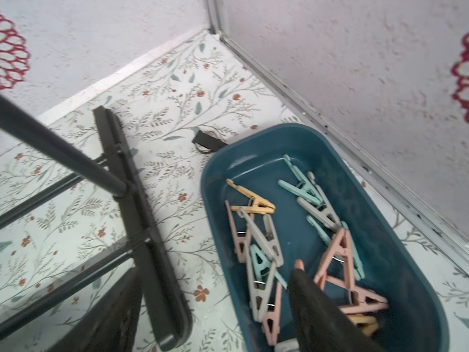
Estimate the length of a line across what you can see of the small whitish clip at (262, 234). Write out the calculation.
True span ≈ 3.0 cm
Edges: (254, 240), (274, 227)
Span in the image = √((274 - 254)² + (240 - 227)²) = 24 px
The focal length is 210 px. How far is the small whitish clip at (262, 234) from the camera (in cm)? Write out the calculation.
Depth = focal length × true span / span in the image = 210 × 3.0 / 24 = 26.2 cm
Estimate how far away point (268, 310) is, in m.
0.23
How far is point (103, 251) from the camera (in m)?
0.31
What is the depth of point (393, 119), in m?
0.28
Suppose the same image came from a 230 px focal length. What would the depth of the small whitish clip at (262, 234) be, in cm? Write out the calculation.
Depth = focal length × true span / span in the image = 230 × 3.0 / 24 = 28.8 cm
